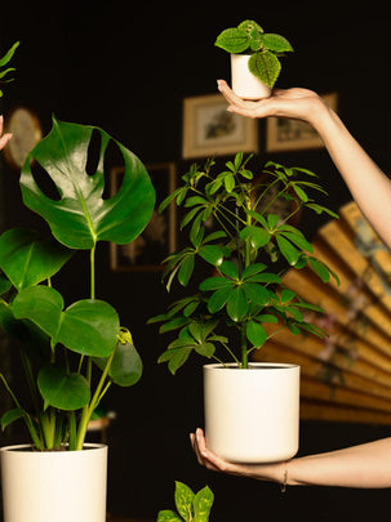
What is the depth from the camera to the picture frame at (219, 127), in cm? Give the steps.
Edges: (182, 127), (257, 127)
Real span across the line of sight ~ 32.9 cm
Span in the image = 257 - 182 = 75 px
Focal length ~ 830 px
Distance from the camera = focal length * real span / span in the image = 830 * 32.9 / 75 = 364.1 cm
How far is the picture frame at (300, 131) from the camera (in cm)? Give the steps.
Edges: (266, 151), (336, 94)
Real span across the line of sight ~ 36.7 cm
Span in the image = sqrt((336 - 266)**2 + (151 - 94)**2) = 90 px
Distance from the camera = focal length * real span / span in the image = 830 * 36.7 / 90 = 338.5 cm
